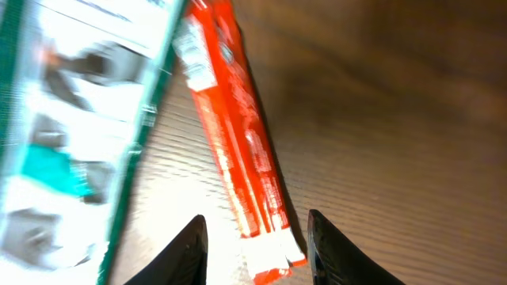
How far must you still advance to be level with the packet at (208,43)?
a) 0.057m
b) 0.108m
a)
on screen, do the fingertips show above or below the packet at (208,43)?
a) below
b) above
a)
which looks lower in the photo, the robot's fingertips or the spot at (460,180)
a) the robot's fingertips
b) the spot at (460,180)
a)
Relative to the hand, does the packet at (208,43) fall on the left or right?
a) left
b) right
a)
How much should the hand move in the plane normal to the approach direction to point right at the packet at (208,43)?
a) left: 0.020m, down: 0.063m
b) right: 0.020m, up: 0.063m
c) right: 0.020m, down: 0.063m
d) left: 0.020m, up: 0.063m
d)
